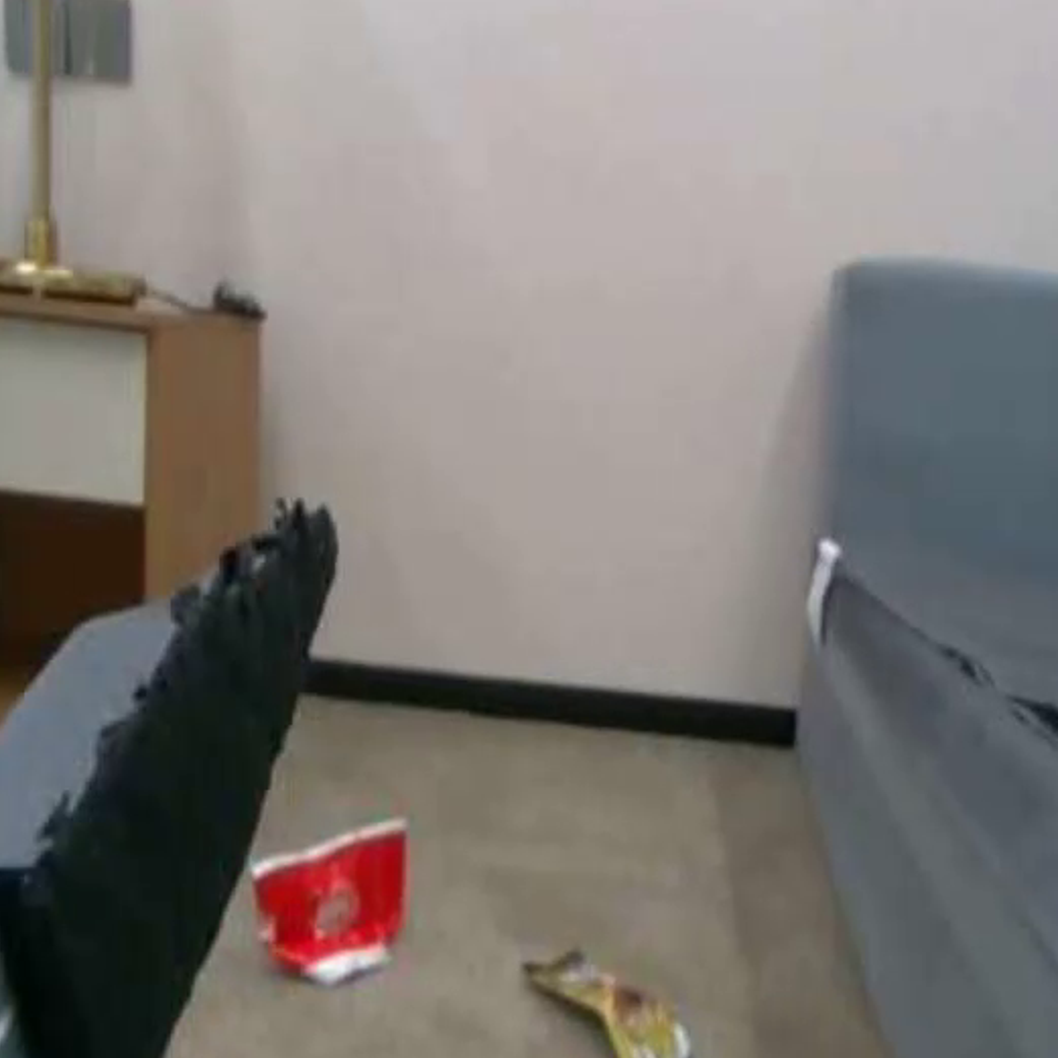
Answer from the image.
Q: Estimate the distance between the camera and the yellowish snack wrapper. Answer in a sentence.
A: From the look of it, the yellowish snack wrapper is 88 centimetres from the camera.
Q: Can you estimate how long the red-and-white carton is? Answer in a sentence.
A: Tip to tip, the red-and-white carton measures about 14 centimetres.
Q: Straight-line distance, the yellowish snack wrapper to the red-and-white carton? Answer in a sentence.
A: Between the yellowish snack wrapper and the red-and-white carton, the distance is 29 centimetres.
